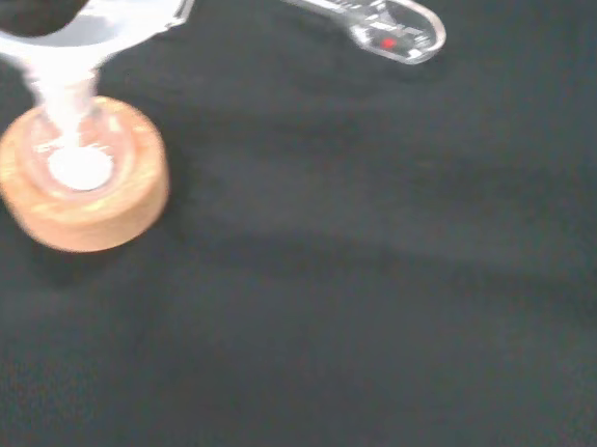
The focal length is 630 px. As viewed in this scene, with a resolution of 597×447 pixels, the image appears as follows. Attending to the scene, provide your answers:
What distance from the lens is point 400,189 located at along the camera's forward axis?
36.2cm

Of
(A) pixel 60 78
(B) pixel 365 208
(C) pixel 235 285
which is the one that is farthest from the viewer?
(B) pixel 365 208

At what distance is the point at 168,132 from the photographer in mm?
363

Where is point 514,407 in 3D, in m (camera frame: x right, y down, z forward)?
(0.104, 0.088, 0.308)

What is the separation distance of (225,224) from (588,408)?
20.2 centimetres

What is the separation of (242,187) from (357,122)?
3.32 inches

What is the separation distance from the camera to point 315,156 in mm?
366

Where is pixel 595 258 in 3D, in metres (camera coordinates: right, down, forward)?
(0.165, 0.020, 0.355)

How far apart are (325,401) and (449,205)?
13.4cm

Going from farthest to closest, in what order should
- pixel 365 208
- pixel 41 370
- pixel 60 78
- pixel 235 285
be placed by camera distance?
pixel 365 208
pixel 235 285
pixel 41 370
pixel 60 78

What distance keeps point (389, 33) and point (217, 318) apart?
22.0 cm

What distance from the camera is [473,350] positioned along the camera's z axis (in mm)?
320

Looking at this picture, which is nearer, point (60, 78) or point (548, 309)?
point (60, 78)

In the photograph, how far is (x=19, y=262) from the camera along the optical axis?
1.035 feet

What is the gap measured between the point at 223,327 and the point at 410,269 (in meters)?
0.103

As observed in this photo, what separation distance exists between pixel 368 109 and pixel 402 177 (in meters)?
0.052

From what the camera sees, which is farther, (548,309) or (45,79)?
(548,309)

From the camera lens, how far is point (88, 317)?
30.6 centimetres

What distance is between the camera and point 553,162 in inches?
15.17

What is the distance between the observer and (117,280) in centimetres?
31.6

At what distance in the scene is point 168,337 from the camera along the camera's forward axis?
30.5 cm

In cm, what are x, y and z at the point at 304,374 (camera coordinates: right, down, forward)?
(0.3, 7.2, 30.4)

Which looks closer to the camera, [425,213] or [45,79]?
[45,79]
